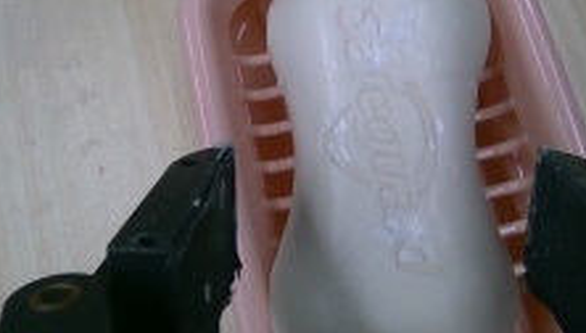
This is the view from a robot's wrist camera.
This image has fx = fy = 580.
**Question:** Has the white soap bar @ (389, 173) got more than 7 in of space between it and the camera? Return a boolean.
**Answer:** false

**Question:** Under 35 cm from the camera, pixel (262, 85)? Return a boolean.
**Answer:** true

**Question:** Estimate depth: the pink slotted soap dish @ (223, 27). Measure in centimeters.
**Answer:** around 14.1 cm

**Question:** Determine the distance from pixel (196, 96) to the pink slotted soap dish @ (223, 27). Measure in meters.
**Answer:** around 0.019 m

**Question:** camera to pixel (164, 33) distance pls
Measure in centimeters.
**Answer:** around 17.7 cm

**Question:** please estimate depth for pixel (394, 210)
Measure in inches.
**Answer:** around 4.3 in

